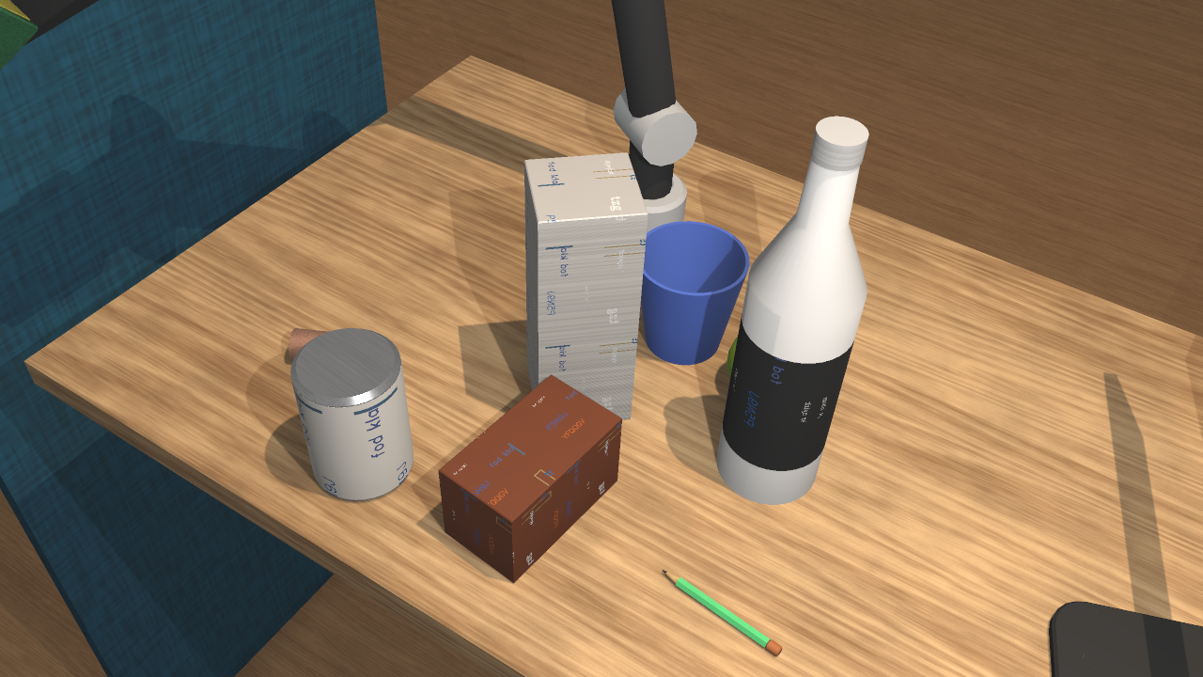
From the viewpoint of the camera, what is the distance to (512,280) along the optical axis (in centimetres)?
97.0

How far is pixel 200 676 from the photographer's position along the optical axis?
1.561 metres

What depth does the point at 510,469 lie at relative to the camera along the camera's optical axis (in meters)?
0.728

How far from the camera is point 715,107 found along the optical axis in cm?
279.8

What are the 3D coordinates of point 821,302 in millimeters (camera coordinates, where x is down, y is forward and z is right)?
(-22, 669, 135)

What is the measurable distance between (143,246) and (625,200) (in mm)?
646

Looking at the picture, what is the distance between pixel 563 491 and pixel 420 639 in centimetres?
105.1

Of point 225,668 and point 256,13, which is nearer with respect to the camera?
point 256,13

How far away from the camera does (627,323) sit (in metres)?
0.783

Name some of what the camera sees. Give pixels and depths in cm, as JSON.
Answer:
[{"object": "can", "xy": [353, 413], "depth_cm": 72.3}, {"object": "cup", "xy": [695, 270], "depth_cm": 91.8}]

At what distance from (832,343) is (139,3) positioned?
0.732m

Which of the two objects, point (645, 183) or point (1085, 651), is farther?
point (645, 183)

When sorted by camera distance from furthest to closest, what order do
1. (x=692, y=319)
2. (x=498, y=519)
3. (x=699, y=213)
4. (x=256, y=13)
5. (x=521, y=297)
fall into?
(x=256, y=13), (x=699, y=213), (x=521, y=297), (x=692, y=319), (x=498, y=519)

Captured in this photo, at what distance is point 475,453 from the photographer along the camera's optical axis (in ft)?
2.415

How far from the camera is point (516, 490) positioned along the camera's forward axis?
71.6cm

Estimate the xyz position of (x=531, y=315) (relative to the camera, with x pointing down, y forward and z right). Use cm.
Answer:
(-1.7, 81.4, -5.2)

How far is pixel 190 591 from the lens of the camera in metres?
1.457

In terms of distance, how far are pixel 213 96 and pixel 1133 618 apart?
3.181 ft
